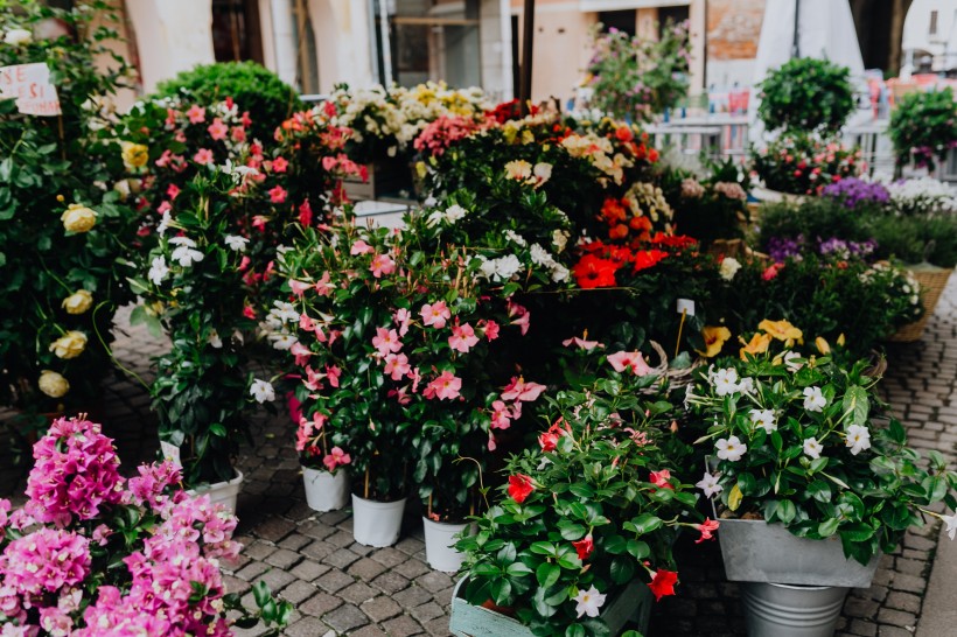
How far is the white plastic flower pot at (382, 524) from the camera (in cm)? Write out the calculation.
Edge pixels: (352, 521), (402, 521)
Actual size ≈ 18.6 cm
Apparent size = 402 - 352 = 50 px
Focal length ≈ 870 px
Distance = focal length · actual size / apparent size = 870 · 18.6 / 50 = 323.6 cm
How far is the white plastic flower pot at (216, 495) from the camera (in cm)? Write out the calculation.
Edge pixels: (189, 491), (234, 514)
Actual size ≈ 19.6 cm
Apparent size = √((234 - 189)² + (514 - 491)²) = 51 px
Distance = focal length · actual size / apparent size = 870 · 19.6 / 51 = 334.4 cm
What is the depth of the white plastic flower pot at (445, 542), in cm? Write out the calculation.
Edge pixels: (446, 523), (446, 573)
Actual size ≈ 17.8 cm
Apparent size = 573 - 523 = 50 px
Distance = focal length · actual size / apparent size = 870 · 17.8 / 50 = 309.7 cm
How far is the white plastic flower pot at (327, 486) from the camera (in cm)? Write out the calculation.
Edge pixels: (303, 487), (348, 487)
Actual size ≈ 17.8 cm
Apparent size = 348 - 303 = 45 px
Distance = focal length · actual size / apparent size = 870 · 17.8 / 45 = 344.1 cm
